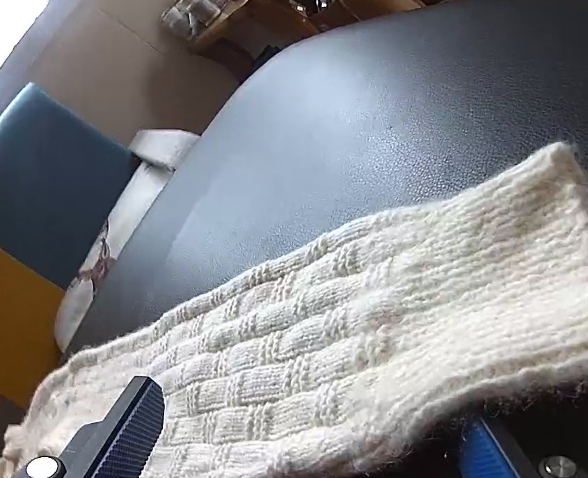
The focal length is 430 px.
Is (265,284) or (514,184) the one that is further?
(265,284)

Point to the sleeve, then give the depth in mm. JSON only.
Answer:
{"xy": [376, 325], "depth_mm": 142}

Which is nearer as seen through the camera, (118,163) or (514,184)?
(514,184)

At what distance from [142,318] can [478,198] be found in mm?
274

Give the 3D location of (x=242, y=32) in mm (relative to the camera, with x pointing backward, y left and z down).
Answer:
(-1192, 156, -629)

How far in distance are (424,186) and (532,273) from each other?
0.231 feet

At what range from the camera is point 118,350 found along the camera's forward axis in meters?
0.293

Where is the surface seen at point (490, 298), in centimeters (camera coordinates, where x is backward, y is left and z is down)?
(-11.5, -5.7, 1.7)

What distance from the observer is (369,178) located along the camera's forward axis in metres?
0.200

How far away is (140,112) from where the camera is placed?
47.67 inches

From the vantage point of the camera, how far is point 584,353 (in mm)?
82

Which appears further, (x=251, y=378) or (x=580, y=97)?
(x=251, y=378)

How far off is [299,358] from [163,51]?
4.192 feet

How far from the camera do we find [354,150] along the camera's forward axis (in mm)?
220

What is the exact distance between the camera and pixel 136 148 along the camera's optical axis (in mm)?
691

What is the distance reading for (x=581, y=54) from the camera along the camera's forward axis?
0.130m

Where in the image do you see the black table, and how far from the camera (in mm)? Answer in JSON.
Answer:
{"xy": [446, 109], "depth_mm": 181}

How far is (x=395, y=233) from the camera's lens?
155 mm

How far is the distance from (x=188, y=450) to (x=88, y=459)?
0.123 metres
